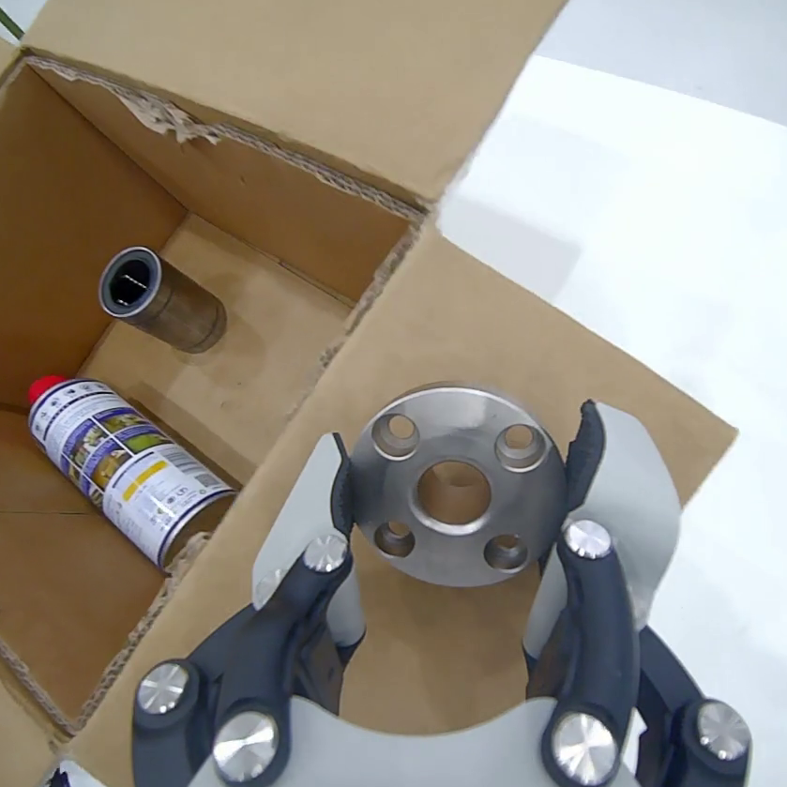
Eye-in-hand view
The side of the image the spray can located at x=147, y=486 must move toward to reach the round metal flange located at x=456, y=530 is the right.
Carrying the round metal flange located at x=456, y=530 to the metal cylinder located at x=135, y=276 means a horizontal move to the left in the frame.
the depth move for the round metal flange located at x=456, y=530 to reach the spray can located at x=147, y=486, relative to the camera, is farther
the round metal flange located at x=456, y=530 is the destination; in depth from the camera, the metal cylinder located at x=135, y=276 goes closer
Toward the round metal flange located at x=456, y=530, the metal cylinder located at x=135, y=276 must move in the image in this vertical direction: down.
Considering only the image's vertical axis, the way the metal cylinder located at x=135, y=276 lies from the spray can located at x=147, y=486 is up.
